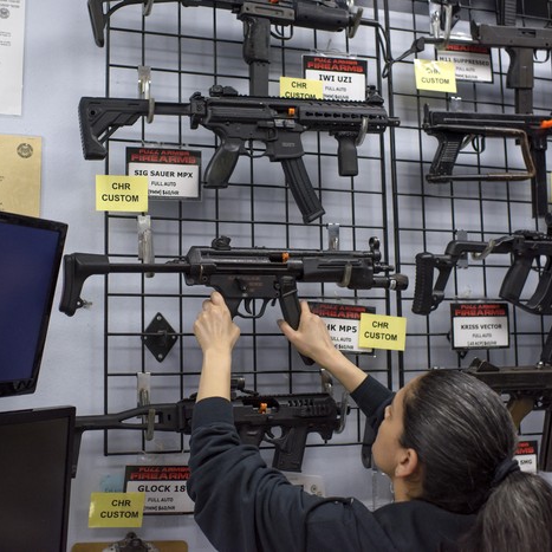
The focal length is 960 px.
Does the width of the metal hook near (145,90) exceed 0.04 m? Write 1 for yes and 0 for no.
0
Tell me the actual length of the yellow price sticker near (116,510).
0.10 m
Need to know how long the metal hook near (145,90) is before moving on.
0.11 m
